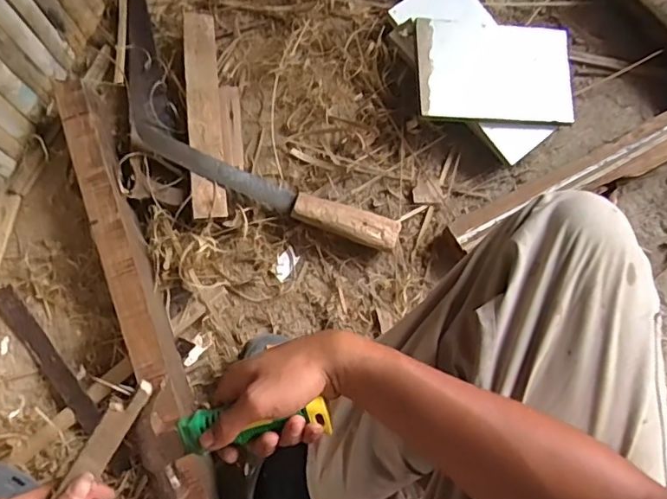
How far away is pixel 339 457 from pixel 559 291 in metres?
0.279

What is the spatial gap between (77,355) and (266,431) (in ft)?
1.329

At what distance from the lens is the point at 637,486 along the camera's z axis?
34.6 cm

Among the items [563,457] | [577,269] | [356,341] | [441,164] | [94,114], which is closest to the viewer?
[563,457]

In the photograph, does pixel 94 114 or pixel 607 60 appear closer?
pixel 94 114

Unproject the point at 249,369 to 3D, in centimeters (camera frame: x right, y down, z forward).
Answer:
(-6.5, 9.3, 41.2)

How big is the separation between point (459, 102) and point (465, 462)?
53.3cm

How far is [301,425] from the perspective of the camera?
415 millimetres

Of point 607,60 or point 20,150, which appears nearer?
point 20,150

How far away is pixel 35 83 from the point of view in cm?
71.1

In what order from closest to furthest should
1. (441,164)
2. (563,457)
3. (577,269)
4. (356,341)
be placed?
(563,457) < (356,341) < (577,269) < (441,164)

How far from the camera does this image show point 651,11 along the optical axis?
803 millimetres

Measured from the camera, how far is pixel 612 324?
0.436m

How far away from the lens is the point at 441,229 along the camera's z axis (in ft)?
2.565

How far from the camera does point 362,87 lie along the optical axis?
790 mm

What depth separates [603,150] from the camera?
78.3 cm

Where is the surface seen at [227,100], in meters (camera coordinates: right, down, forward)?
(-0.153, -0.215, 0.775)

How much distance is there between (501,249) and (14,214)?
64.1 cm

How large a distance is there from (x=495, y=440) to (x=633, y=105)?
2.202ft

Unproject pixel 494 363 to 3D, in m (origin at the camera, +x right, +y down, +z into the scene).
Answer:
(0.138, 0.098, 0.456)

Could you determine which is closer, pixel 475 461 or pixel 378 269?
pixel 475 461

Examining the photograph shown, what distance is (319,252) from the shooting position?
0.761 metres

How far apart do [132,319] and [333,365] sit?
0.355m
